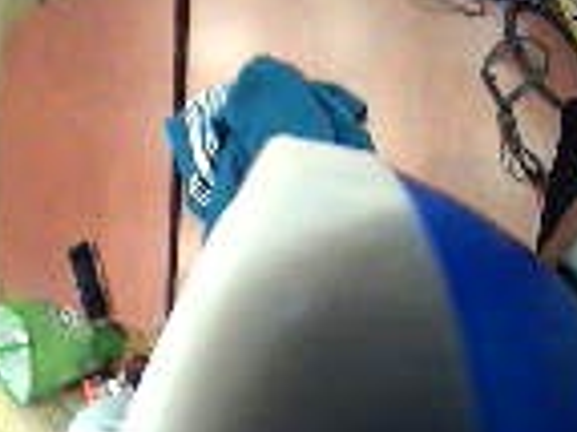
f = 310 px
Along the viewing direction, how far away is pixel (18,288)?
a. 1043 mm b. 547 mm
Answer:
b. 547 mm
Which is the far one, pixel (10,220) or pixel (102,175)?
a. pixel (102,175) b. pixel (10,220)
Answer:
b. pixel (10,220)
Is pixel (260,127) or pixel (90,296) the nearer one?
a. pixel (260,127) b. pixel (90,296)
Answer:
a. pixel (260,127)
